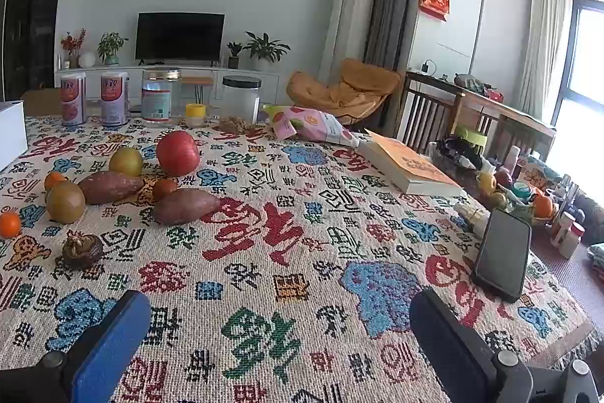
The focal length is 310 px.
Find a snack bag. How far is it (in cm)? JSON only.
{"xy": [313, 125], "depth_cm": 64.1}
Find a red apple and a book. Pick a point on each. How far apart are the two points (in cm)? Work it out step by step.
Red apple: pixel (178, 154), depth ≈ 40.2 cm
Book: pixel (410, 172), depth ≈ 49.5 cm
Offset across the image ≈ 36.7 cm
Depth offset = 49.5 - 40.2 = 9.3 cm
Total distance = √(offset across the image² + depth offset²) = √(36.7² + 9.3²) = 37.9 cm
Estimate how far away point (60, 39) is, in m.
2.212
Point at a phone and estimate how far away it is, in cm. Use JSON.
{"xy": [501, 262], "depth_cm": 31.6}
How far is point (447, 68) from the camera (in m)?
2.268
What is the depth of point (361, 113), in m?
1.963
